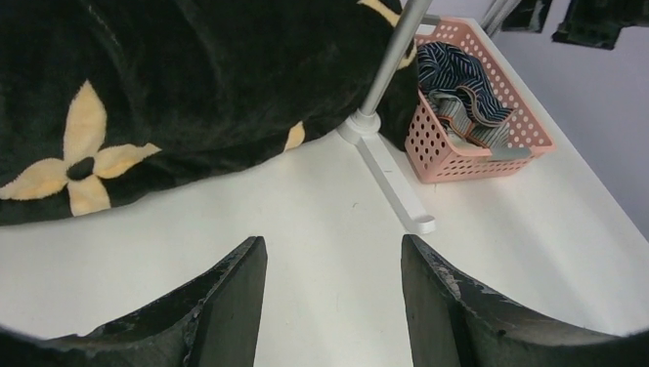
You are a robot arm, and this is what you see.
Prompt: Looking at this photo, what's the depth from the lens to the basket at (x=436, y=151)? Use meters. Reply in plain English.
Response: In camera coordinates, the basket at (x=436, y=151) has a depth of 0.55 m.

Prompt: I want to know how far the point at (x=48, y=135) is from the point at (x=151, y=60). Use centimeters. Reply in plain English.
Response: Straight-line distance, the point at (x=48, y=135) to the point at (x=151, y=60): 10 cm.

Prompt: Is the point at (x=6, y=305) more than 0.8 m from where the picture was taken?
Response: no

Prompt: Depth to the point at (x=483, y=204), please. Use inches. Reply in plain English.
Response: The estimated depth of the point at (x=483, y=204) from the camera is 24 in.

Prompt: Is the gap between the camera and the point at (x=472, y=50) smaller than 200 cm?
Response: yes

